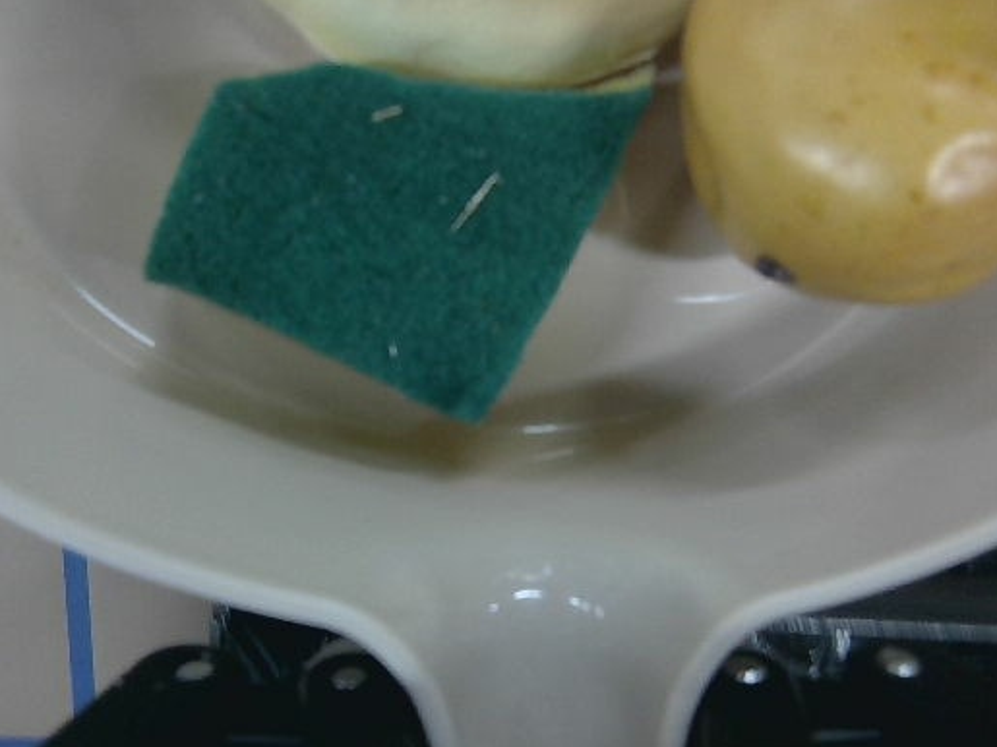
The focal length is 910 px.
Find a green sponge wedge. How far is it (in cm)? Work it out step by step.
Position in the image: (392, 219)
Endpoints: (212, 100), (568, 263)
Size in pixels = √((568 − 212)² + (263 − 100)²) = 392 px
True size ≈ 6.4 cm
Distance = focal length × true size / size in pixels = 910 × 6.4 / 392 = 14.9 cm
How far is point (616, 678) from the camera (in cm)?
11.9
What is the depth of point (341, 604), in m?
0.121
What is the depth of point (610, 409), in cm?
17.1
